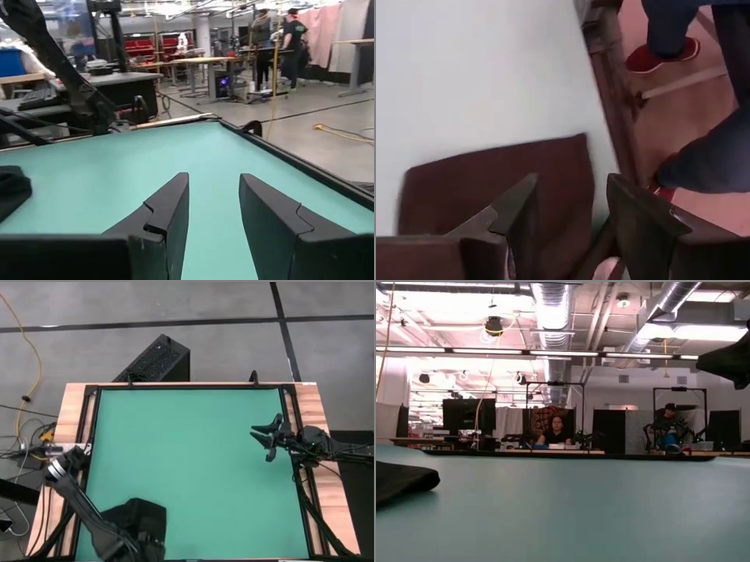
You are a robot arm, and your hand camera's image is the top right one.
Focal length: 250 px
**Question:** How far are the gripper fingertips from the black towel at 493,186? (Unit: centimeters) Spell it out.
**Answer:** ten centimetres

